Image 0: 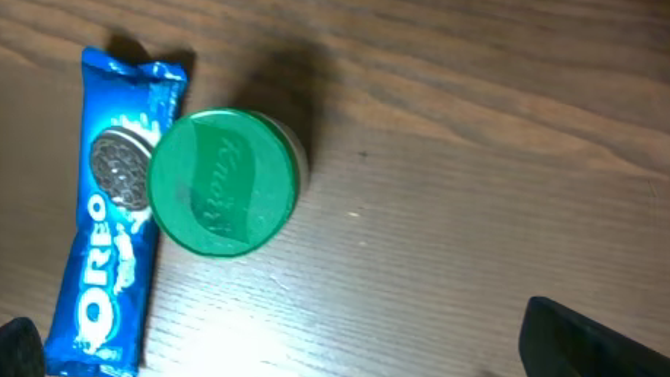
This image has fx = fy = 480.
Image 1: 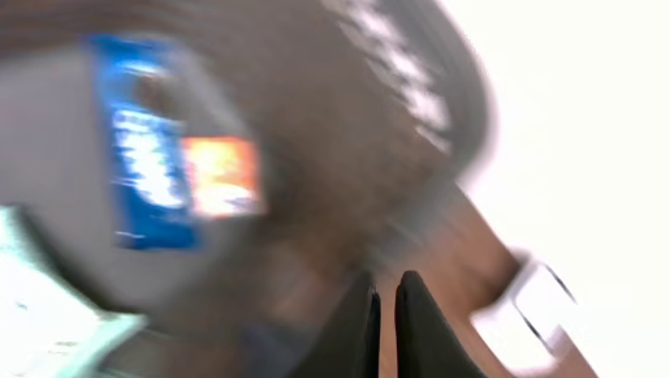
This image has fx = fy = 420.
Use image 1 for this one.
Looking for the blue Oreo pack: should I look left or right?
Left.
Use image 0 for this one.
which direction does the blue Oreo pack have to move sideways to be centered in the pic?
Right.
